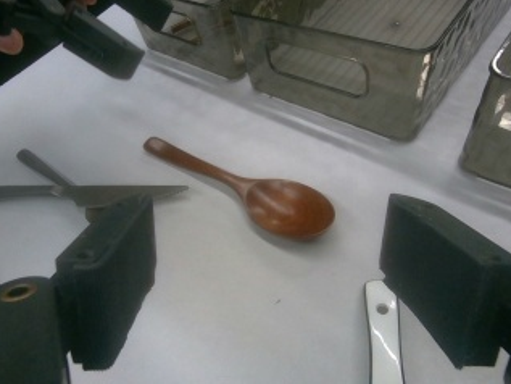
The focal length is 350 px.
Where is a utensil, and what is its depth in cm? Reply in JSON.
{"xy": [381, 297], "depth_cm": 18.8}
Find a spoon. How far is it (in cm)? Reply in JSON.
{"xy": [290, 210], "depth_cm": 22.2}
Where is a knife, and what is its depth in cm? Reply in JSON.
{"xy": [95, 196], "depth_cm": 28.7}
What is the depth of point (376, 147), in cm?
25.5
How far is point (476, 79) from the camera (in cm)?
26.7
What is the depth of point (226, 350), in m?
0.201
